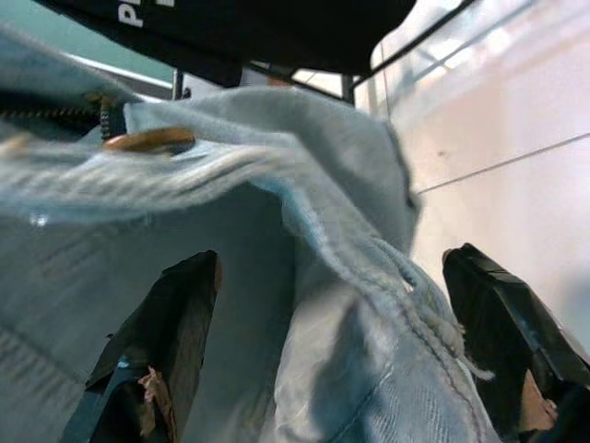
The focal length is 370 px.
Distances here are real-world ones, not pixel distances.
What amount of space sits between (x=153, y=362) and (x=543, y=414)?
0.228ft

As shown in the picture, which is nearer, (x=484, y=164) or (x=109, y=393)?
(x=109, y=393)

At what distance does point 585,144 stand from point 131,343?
0.72 m

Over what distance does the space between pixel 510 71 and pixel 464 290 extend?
764 millimetres

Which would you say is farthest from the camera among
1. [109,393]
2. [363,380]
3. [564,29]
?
[564,29]

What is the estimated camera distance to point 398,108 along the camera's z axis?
0.89 m

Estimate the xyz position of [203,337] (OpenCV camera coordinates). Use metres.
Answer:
(-0.023, 0.030, 0.091)

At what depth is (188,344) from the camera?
7.8cm

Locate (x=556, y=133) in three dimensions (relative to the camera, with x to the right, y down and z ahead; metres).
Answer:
(0.436, -0.139, 0.619)

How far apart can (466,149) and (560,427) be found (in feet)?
2.45

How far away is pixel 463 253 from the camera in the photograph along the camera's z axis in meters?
0.10

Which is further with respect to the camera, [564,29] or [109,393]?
[564,29]

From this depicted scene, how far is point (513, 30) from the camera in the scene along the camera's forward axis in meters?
0.70

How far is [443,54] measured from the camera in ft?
2.68

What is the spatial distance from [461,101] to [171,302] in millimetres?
824

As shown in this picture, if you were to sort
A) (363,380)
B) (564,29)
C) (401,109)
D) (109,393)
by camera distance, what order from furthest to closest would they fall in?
(401,109) → (564,29) → (363,380) → (109,393)

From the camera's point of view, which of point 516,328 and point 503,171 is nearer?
point 516,328

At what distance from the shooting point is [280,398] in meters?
0.13

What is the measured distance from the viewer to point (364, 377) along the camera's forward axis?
111 mm

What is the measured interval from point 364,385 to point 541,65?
75.0 cm

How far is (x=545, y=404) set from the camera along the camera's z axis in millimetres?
64

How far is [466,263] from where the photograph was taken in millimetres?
94

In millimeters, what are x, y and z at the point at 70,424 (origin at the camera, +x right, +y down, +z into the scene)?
(-39, 36, 65)
